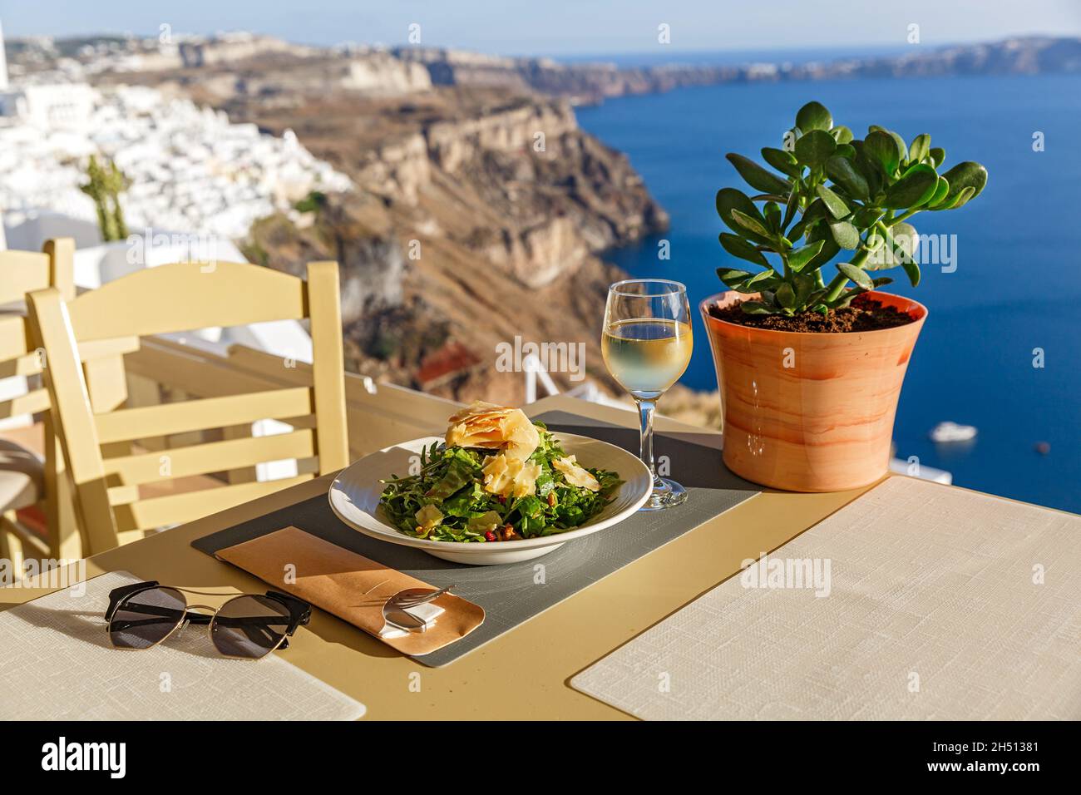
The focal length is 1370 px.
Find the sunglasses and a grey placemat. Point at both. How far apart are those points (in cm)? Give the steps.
Sunglasses: pixel (226, 621), depth: about 96.6 cm
Grey placemat: pixel (559, 567), depth: about 105.5 cm
Difference across the image: about 23.7 cm
Depth difference = 105.5 - 96.6 = 8.9 cm
Straight-line distance = sqrt(difference across the image^2 + depth difference^2) = sqrt(23.7^2 + 8.9^2) = 25.3 cm
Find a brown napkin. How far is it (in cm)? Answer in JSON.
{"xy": [347, 585], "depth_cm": 101.7}
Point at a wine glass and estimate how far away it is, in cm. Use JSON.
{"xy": [649, 357], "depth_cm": 112.0}
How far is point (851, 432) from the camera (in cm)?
117.8
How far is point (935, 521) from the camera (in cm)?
113.2
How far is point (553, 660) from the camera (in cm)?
92.9
